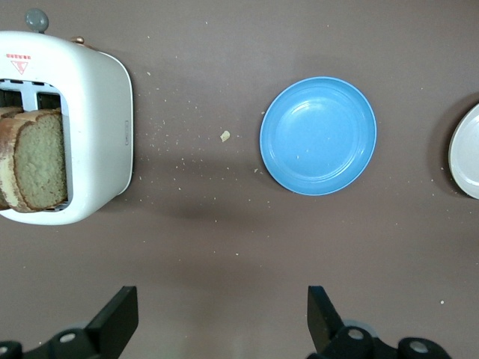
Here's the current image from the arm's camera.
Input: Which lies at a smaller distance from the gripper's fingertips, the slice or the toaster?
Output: The slice
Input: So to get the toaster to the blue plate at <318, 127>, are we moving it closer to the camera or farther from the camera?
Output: Farther
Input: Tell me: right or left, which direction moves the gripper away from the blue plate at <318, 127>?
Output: Left
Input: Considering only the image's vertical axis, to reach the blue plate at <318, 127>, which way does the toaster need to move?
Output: Down
